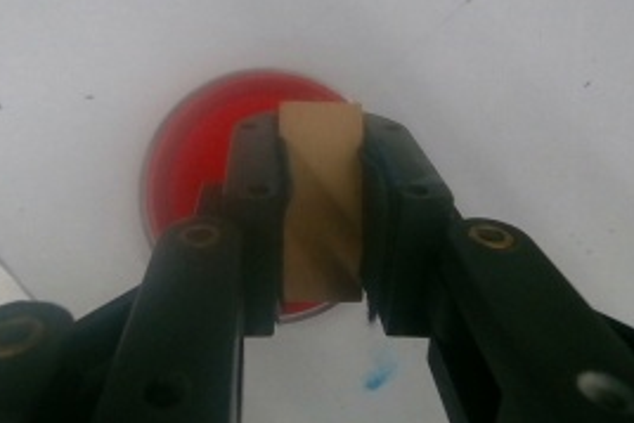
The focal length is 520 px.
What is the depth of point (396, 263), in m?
0.078
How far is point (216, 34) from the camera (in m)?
0.186
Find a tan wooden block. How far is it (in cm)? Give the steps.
Position in the image: (322, 225)
Edge pixels: (320, 102), (320, 301)
Size in pixels = 301 - 102 = 199 px
Actual size ≈ 3.6 cm
Depth = focal length × actual size / size in pixels = 520 × 3.6 / 199 = 9.4 cm
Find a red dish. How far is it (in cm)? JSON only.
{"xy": [199, 154], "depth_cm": 16.3}
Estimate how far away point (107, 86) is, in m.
0.179
